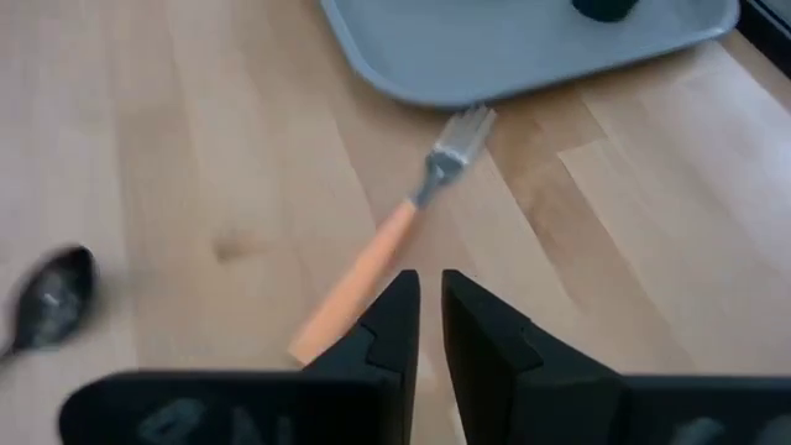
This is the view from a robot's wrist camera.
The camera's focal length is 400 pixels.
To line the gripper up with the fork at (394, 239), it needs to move 1.1 centimetres left.
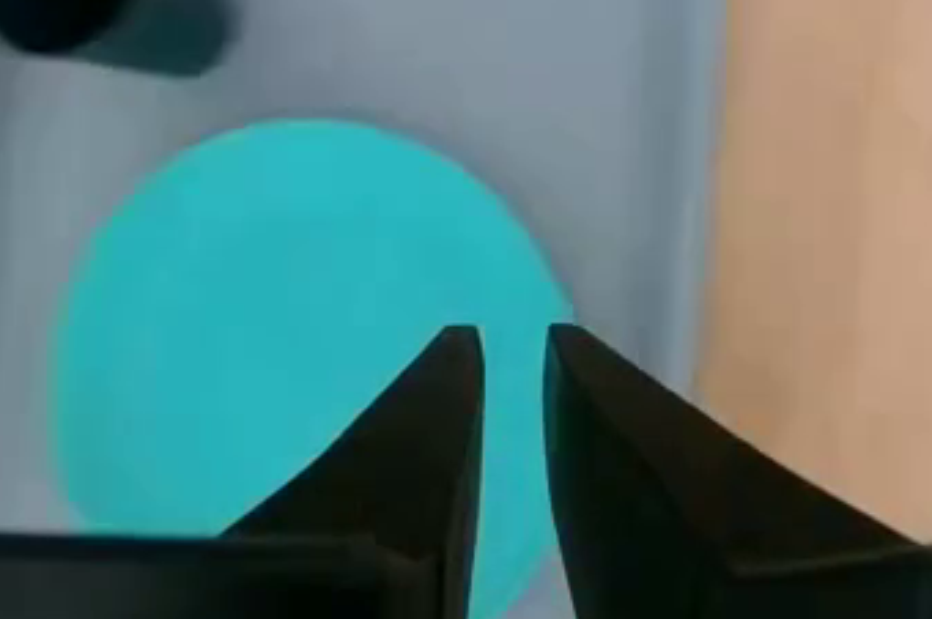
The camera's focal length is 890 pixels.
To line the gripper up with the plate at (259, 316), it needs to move 9.0 centimetres left.
